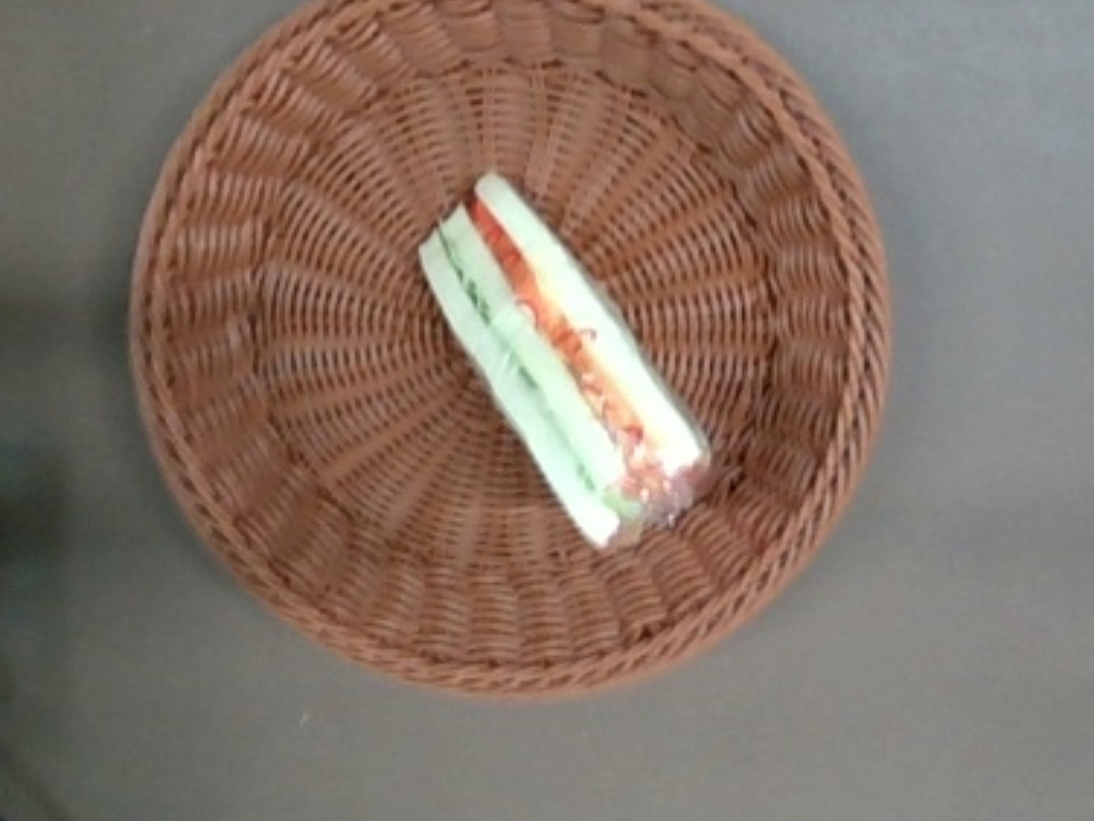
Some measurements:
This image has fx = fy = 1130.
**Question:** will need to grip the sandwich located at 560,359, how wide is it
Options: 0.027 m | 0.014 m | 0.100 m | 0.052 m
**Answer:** 0.052 m

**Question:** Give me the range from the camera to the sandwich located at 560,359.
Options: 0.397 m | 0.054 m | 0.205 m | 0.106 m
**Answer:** 0.397 m

